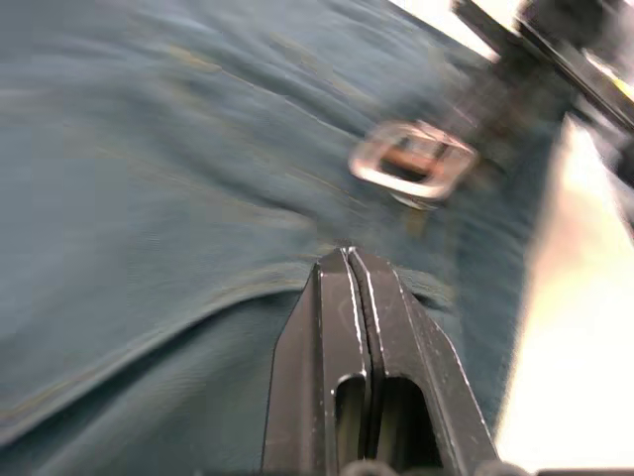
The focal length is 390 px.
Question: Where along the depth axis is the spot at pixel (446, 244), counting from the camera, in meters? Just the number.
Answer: 0.178

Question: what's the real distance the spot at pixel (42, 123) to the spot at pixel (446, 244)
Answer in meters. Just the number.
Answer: 0.186

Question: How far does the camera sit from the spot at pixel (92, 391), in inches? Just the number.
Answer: 3.9

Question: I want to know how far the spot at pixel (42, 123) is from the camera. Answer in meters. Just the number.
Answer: 0.168

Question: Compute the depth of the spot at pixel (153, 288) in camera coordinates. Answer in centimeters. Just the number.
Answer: 12.5

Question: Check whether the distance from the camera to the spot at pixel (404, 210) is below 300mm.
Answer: Yes

